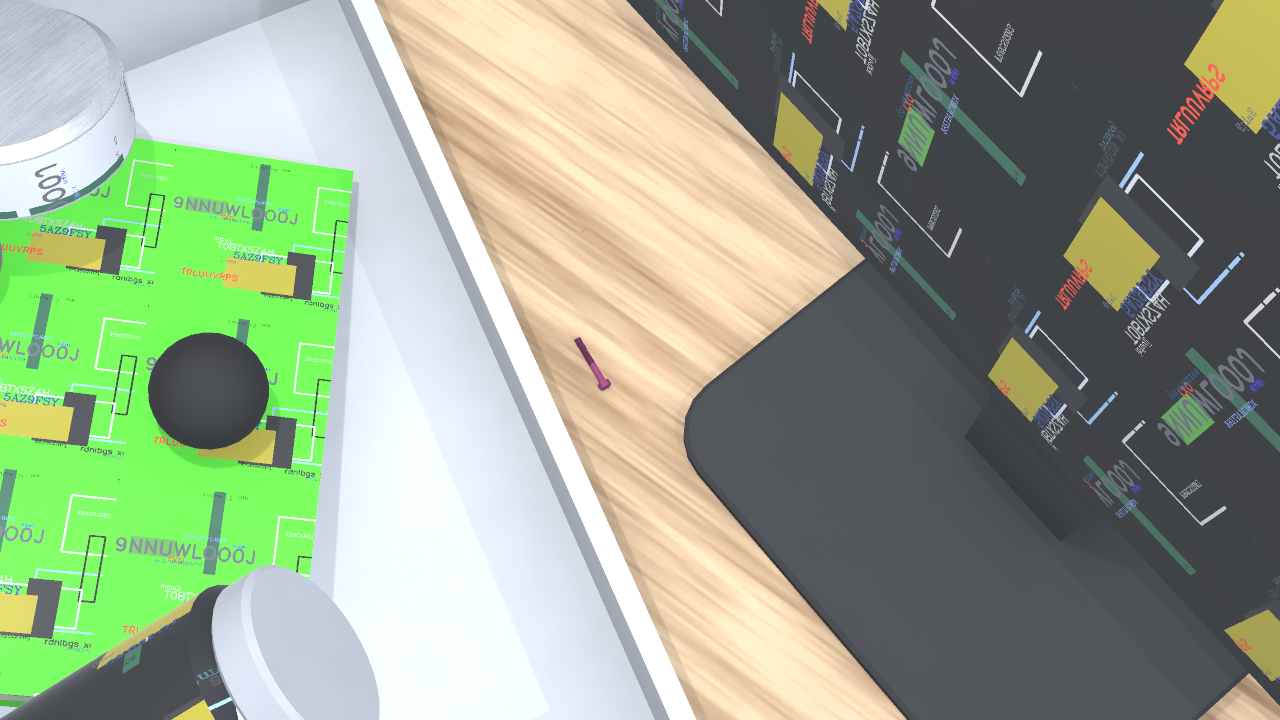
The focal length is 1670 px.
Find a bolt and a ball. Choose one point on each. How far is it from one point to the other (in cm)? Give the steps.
Bolt: at (593, 365), depth ~ 68.3 cm
Ball: at (208, 391), depth ~ 59.0 cm
Offset in the image plane ~ 13.4 cm
Depth offset = 68.3 - 59.0 = 9.3 cm
Distance = sqrt(offset in the image plane**2 + depth offset**2) = sqrt(13.4**2 + 9.3**2) = 16.3 cm
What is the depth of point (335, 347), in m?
0.687
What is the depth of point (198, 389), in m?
0.589
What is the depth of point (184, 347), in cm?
59.7
